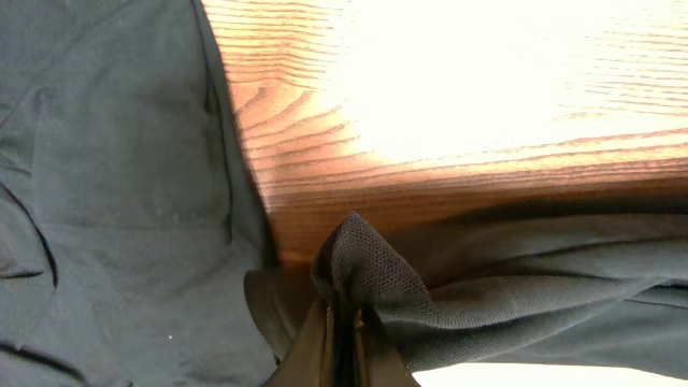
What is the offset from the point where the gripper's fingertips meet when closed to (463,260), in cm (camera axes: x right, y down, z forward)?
(8.2, 1.1, 14.3)

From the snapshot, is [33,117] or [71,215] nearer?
[33,117]

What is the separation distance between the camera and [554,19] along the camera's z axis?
0.227m

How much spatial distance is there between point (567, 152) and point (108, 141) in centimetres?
32.5

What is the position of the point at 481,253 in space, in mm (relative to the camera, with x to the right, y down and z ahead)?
(92, 40, 236)

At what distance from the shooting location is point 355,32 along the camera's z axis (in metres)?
0.228

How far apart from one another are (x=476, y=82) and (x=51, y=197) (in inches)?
12.21

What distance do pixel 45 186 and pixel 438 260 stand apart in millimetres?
280

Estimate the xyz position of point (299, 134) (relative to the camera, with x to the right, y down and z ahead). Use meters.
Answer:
(-0.033, -0.042, 0.249)

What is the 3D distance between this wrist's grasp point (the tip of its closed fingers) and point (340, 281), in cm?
1.0

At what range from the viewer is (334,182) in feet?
0.856

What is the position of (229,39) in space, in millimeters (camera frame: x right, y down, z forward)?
(-76, -102, 228)

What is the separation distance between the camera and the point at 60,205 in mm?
248

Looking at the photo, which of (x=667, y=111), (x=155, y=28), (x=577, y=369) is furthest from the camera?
(x=577, y=369)

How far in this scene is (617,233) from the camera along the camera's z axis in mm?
234

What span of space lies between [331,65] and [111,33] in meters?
0.138

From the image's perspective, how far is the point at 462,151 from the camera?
25.5 centimetres

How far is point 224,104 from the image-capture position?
0.237 metres

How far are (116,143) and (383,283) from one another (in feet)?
0.728

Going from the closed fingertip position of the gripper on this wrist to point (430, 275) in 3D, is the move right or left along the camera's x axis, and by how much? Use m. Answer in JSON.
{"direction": "right", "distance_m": 0.060}

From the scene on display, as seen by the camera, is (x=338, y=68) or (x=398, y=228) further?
(x=398, y=228)

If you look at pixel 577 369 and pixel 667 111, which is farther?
pixel 577 369

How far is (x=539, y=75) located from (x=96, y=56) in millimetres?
291

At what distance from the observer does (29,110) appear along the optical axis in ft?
0.750

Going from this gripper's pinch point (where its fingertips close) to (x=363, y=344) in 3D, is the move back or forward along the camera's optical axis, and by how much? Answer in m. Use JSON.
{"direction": "back", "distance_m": 0.027}

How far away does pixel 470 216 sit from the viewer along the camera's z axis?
27.2 centimetres

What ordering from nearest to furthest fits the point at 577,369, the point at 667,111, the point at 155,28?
1. the point at 155,28
2. the point at 667,111
3. the point at 577,369
